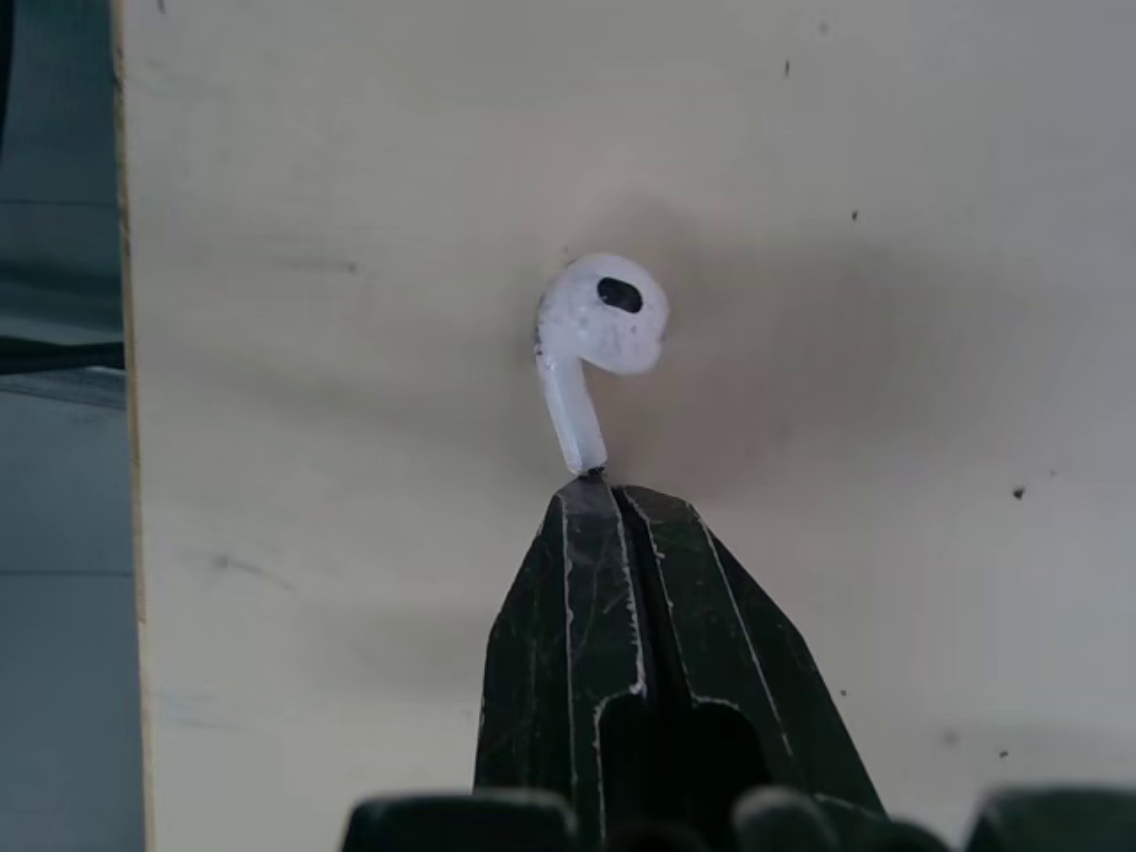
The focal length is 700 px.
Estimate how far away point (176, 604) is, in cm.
11.0
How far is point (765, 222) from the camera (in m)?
0.09
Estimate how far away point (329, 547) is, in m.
0.11
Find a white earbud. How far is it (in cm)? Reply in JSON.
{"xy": [600, 315], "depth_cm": 9.1}
